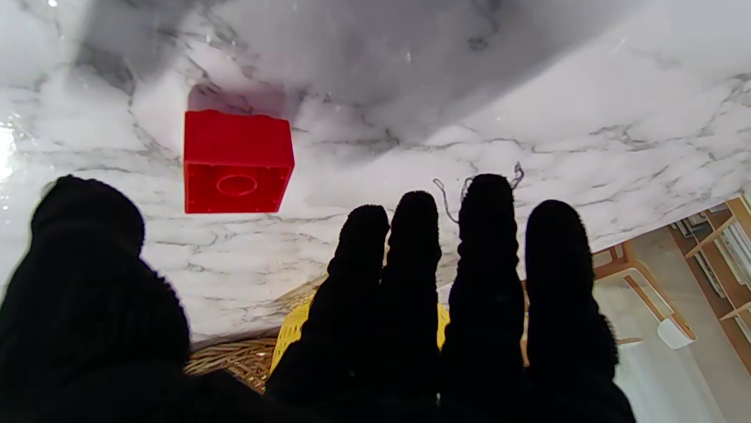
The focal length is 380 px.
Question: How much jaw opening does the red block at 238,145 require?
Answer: 3.1 centimetres

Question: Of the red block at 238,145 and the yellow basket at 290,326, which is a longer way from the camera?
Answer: the yellow basket

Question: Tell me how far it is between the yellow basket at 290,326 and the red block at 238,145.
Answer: 25.3 centimetres

